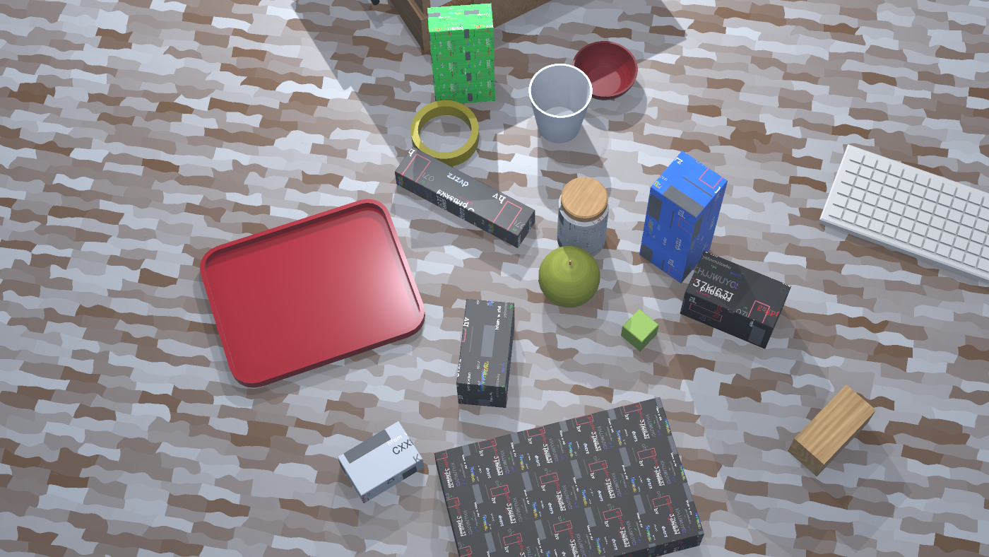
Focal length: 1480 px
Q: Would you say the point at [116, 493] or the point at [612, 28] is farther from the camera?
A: point at [612, 28]
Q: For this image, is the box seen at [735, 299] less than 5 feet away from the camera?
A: no
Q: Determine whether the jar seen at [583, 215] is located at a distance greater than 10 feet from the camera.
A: no
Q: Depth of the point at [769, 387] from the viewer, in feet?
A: 6.4
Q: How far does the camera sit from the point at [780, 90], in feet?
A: 7.0
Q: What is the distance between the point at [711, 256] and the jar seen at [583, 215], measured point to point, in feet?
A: 0.6
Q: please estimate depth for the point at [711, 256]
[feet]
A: 6.4
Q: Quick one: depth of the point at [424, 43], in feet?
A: 7.1
